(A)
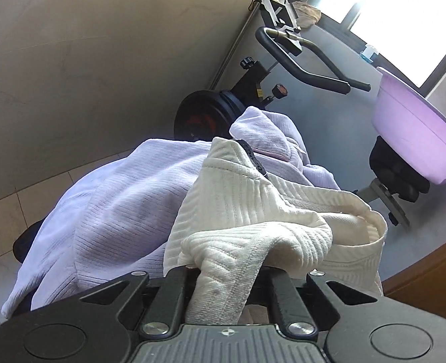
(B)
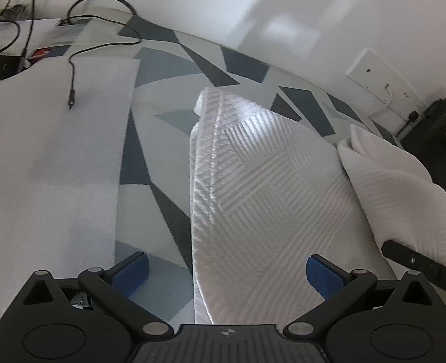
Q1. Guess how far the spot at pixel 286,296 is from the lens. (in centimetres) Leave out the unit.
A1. 16.6

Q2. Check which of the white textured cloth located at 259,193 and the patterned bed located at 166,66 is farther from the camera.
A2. patterned bed

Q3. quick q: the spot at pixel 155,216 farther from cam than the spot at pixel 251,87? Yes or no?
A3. no

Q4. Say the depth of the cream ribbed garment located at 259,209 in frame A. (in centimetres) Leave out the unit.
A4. 12.5

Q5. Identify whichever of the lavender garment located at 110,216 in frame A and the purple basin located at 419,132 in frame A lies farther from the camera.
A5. purple basin

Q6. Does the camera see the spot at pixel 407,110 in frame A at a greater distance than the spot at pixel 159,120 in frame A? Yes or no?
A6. no

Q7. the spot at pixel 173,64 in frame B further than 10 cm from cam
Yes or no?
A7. yes

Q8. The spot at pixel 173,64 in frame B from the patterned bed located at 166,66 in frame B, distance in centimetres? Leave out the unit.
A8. 1.4

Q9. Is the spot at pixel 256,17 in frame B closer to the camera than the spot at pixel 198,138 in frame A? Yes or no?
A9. yes

